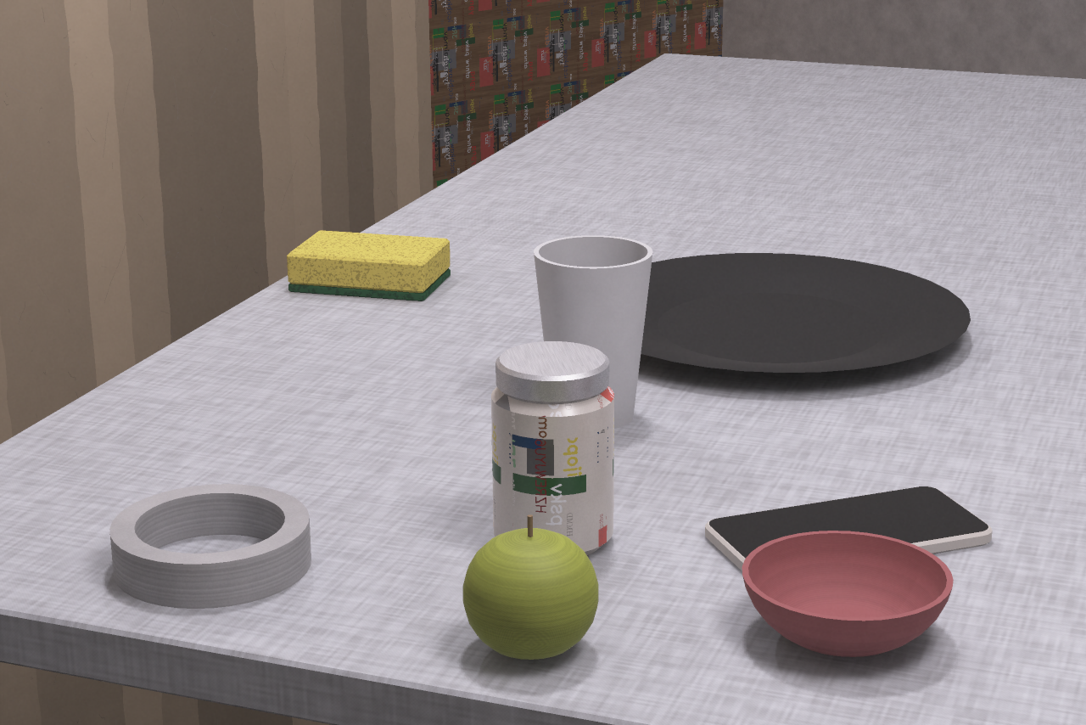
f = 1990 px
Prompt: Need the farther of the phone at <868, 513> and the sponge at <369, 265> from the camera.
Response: The sponge.

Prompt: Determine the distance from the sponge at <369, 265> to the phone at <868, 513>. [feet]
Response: 1.7 ft.

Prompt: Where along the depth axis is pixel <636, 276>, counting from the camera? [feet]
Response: 3.8 ft.

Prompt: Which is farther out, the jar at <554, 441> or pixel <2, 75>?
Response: Pixel <2, 75>.

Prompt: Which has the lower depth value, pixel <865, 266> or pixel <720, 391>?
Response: Pixel <720, 391>.

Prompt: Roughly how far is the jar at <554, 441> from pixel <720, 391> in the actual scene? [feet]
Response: 0.9 ft.

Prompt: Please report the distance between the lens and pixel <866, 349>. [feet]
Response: 4.4 ft.

